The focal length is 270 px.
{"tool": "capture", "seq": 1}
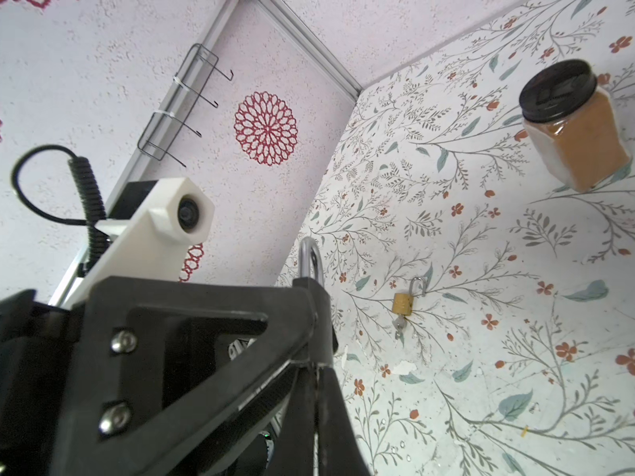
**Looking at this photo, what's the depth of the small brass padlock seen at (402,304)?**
The depth of the small brass padlock seen at (402,304) is 33.8 centimetres.

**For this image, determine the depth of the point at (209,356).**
The estimated depth of the point at (209,356) from the camera is 13.3 centimetres.

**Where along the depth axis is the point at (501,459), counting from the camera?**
Along the camera's viewing axis, the point at (501,459) is 21.8 centimetres out.

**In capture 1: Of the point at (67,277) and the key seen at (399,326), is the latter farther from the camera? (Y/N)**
N

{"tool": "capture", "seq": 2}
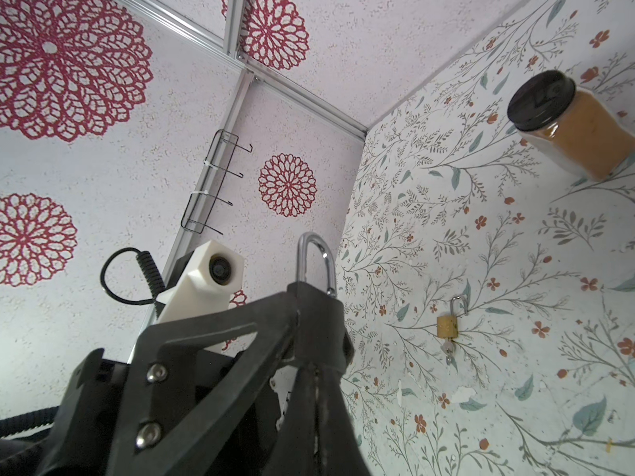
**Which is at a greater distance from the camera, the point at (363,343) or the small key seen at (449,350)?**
Between the point at (363,343) and the small key seen at (449,350), the object deeper in the scene is the point at (363,343).

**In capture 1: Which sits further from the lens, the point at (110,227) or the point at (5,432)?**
Of the point at (5,432) and the point at (110,227), the camera is farther from the point at (110,227).

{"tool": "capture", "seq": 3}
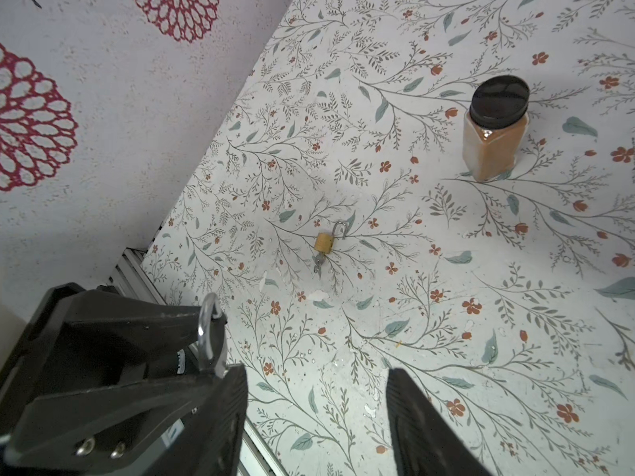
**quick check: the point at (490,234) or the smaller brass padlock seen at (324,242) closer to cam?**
Depth-wise, of the point at (490,234) and the smaller brass padlock seen at (324,242), the nearer is the point at (490,234).

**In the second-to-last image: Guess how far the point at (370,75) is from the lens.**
The z-distance from the camera to the point at (370,75) is 65.1 centimetres.

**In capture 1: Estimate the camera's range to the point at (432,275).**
The depth at the point at (432,275) is 33.3 centimetres.

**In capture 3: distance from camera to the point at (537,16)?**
Along the camera's viewing axis, the point at (537,16) is 33.2 centimetres out.

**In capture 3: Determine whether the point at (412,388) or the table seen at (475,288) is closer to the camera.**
Of the point at (412,388) and the table seen at (475,288), the camera is closer to the point at (412,388).

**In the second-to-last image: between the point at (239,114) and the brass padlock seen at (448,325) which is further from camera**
From the camera's viewpoint, the farther of the point at (239,114) and the brass padlock seen at (448,325) is the point at (239,114).

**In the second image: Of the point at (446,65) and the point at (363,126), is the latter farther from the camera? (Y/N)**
Y

